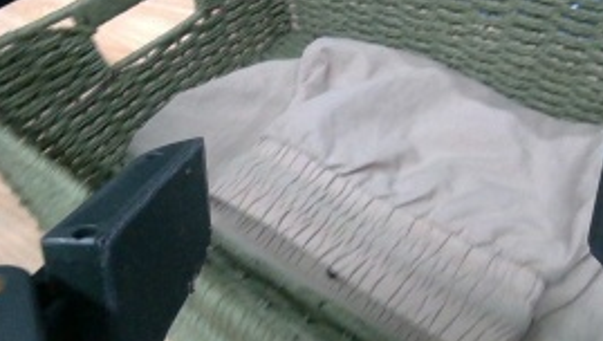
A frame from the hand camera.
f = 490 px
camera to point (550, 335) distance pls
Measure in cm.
21.3 cm or so.
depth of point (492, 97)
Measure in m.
0.324 m from the camera.
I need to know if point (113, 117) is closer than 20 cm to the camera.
Nope
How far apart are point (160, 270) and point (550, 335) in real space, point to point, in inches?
About 7.8 in.
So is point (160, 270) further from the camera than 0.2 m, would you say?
Nope
